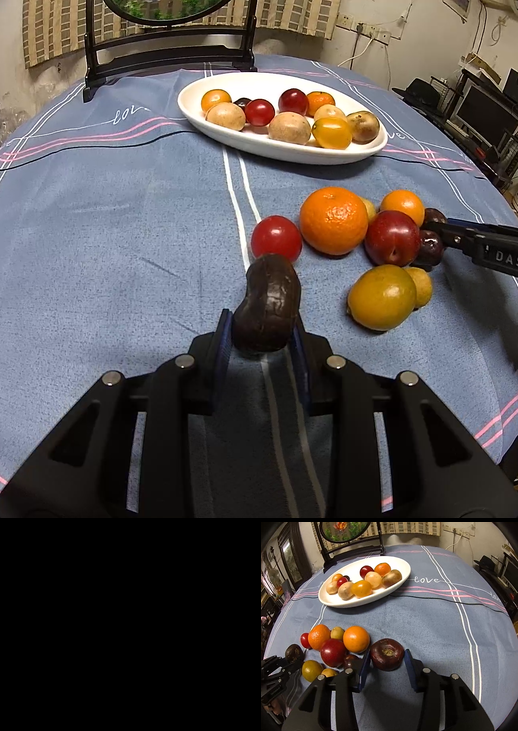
Looking at this photo, is point (x=436, y=663) or the tablecloth at (x=430, y=624) farther from where the picture was taken? Farther: the tablecloth at (x=430, y=624)
Point (x=364, y=630) or point (x=437, y=612): which one is nearer the camera? Closer: point (x=364, y=630)
Is point (x=374, y=602) nearer the camera than point (x=407, y=702), or is it the reverse? Point (x=407, y=702), by the look of it.
which one is more distant point (x=334, y=626) or point (x=365, y=654) That would be point (x=334, y=626).
Checking: how far is the tablecloth at (x=430, y=624) from point (x=436, y=663) (cm)? Around 6.1 cm.
